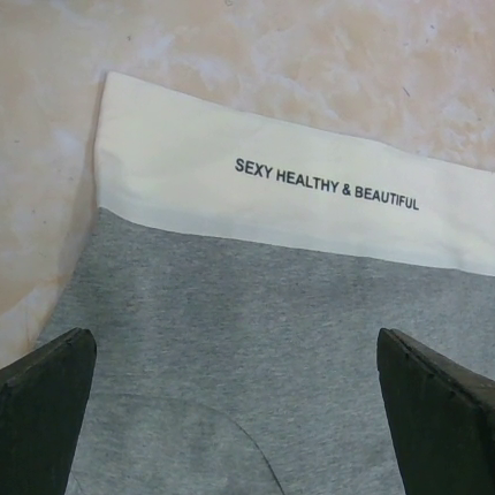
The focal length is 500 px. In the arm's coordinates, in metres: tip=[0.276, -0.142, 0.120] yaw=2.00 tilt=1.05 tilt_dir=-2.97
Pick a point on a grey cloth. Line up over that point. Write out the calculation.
Grey cloth: at (234, 449)
Where the gripper would land: (147, 339)
Gap right in the picture ~ 0.049 m
Gap up in the picture ~ -0.057 m
Picture right, in the arm's axes = (cos(yaw), sin(yaw)) = (cos(2.00), sin(2.00)) = (-0.416, 0.909)
Picture up, in the arm's axes = (-sin(yaw), cos(yaw)) = (-0.909, -0.416)
Move = gap right * picture right + gap up * picture up = 0.049 * (-0.416, 0.909) + (-0.057) * (-0.909, -0.416) = (0.031, 0.068) m
Goal = tip + move = (0.276, -0.142) + (0.031, 0.068) = (0.307, -0.074) m
Distance to move = sqrt(0.031**2 + 0.068**2) = 0.075 m
Lined up before moving (within 0.02 m)? 0.075 >= 0.02, so no
